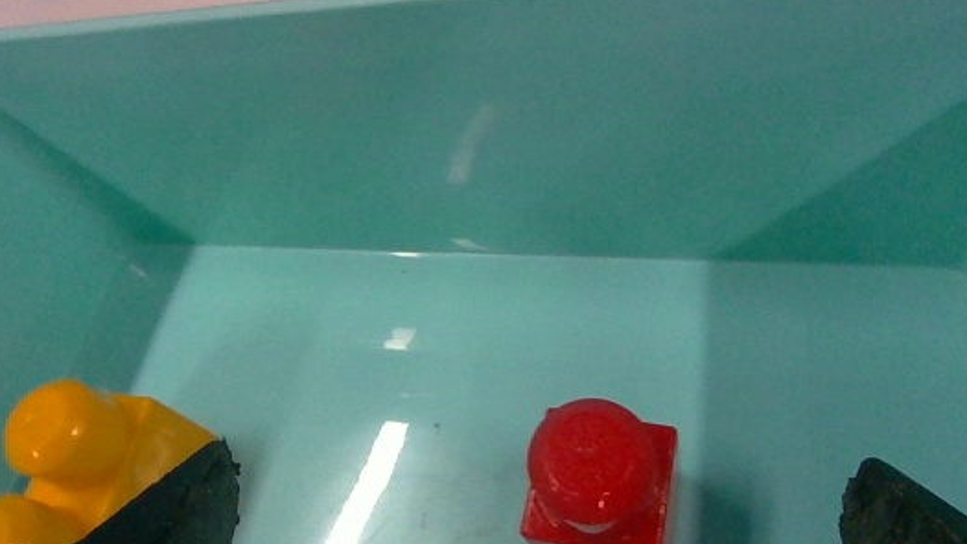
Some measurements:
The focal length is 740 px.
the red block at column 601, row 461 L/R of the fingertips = right
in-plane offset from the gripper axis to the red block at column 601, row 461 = right 1.7 centimetres, down 3.0 centimetres
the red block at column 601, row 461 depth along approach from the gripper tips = 3.7 centimetres
